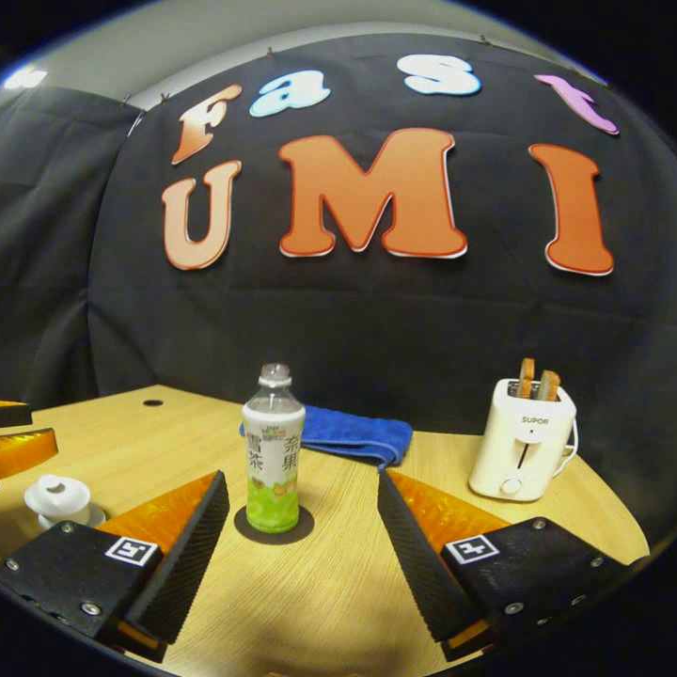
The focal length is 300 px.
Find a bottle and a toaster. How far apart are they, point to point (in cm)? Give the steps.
Bottle: at (272, 451), depth ≈ 25.6 cm
Toaster: at (524, 449), depth ≈ 28.4 cm
Difference across the image ≈ 31.3 cm
Depth difference = 28.4 − 25.6 = 2.8 cm
Total distance = √(difference across the image² + depth difference²) = √(31.3² + 2.8²) = 31.4 cm
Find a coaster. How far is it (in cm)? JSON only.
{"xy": [275, 538], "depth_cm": 26.7}
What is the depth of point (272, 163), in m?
0.632
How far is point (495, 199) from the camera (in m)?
0.444
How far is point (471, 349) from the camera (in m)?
0.519
